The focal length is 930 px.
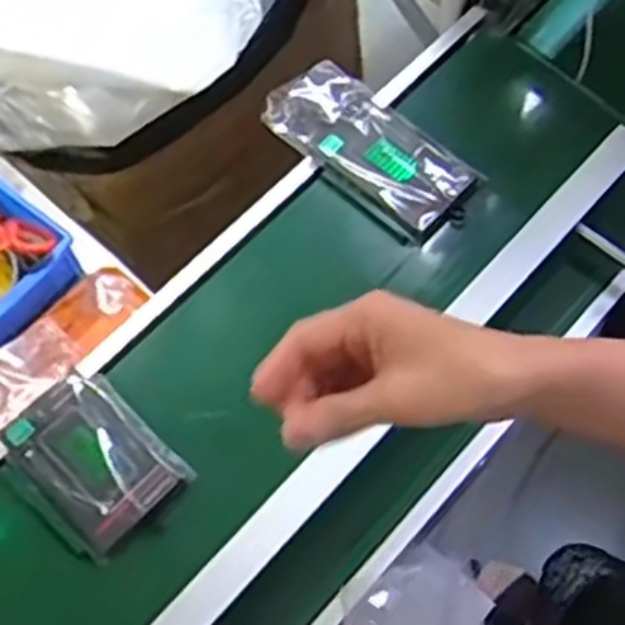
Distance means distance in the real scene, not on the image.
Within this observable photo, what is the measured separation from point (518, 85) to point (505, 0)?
0.296ft

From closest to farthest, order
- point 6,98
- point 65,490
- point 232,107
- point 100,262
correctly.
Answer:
point 65,490, point 100,262, point 6,98, point 232,107

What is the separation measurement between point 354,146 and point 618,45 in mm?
401

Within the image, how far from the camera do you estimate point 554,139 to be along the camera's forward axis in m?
1.034

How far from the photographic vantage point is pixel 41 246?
0.851 meters

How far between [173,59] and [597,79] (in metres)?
0.519

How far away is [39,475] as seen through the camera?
28.87 inches

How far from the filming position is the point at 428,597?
0.752m

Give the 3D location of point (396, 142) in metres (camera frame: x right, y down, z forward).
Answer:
(0.075, -0.152, 0.820)

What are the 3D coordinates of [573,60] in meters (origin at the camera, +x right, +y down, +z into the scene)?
(0.266, -0.258, 0.924)

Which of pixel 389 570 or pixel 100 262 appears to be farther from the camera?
pixel 100 262

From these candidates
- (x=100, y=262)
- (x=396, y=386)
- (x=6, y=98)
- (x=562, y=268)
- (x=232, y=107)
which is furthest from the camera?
(x=232, y=107)

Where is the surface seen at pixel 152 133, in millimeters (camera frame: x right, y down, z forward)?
(-187, -212, 1113)

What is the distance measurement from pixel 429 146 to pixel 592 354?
0.401 metres

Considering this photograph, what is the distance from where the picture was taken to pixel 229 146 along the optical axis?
1.324m

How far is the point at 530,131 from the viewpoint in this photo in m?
1.041

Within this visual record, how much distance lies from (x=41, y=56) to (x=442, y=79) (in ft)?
1.542

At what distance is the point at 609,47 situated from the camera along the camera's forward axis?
1025 mm

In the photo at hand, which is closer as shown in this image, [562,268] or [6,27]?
[562,268]

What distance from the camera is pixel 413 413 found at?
1.473 ft

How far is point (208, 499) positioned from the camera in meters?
0.715

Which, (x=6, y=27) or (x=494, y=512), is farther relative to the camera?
(x=494, y=512)

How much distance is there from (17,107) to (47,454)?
521mm
